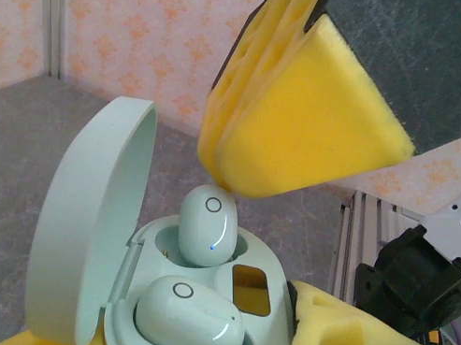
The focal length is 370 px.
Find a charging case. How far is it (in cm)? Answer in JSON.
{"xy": [91, 265], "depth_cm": 6.6}
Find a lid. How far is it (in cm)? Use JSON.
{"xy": [93, 202], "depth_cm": 6.4}
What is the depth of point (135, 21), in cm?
75.1
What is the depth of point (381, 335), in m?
0.070
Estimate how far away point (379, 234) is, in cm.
62.4
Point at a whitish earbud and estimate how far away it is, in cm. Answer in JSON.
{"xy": [182, 315], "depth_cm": 6.6}
